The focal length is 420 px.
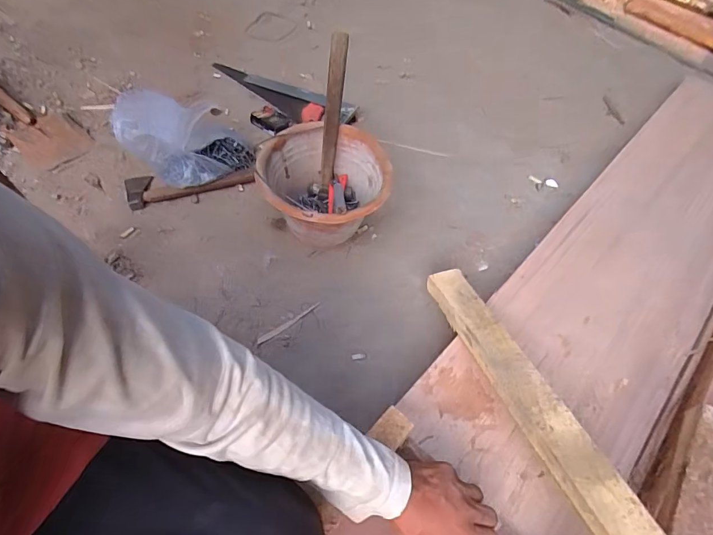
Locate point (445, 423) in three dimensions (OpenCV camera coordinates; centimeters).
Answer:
(13.1, 22.9, 60.8)

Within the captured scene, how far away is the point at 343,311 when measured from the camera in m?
0.789

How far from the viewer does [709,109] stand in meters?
1.129

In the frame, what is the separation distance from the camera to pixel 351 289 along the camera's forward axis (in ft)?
2.661

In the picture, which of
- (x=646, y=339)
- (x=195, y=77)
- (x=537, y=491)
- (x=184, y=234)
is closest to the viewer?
(x=537, y=491)

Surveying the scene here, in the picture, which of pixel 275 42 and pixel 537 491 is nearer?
pixel 537 491

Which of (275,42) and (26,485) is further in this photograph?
(275,42)

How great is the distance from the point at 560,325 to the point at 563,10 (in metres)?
1.268

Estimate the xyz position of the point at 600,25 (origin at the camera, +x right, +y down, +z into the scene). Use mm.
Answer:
(809, -801, 1404)

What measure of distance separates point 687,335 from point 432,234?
19.17 inches

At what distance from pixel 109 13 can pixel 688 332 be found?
1.788 meters

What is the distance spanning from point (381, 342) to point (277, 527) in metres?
0.436

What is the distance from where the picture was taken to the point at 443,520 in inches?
17.54

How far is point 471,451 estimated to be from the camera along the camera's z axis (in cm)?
58.7

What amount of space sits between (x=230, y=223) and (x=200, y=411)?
0.636 metres

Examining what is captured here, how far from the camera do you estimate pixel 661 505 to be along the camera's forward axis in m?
0.487

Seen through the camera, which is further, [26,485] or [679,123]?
[679,123]

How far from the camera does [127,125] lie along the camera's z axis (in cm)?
83.5

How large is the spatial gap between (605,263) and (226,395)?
747 millimetres

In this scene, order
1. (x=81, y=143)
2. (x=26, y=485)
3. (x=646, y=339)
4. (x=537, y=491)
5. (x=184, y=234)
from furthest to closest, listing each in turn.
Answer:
(x=81, y=143) > (x=184, y=234) > (x=646, y=339) > (x=537, y=491) > (x=26, y=485)

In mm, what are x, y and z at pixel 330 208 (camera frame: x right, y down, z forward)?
(-59, -133, 934)

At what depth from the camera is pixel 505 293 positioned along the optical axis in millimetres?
731

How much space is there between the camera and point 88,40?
49.17 inches
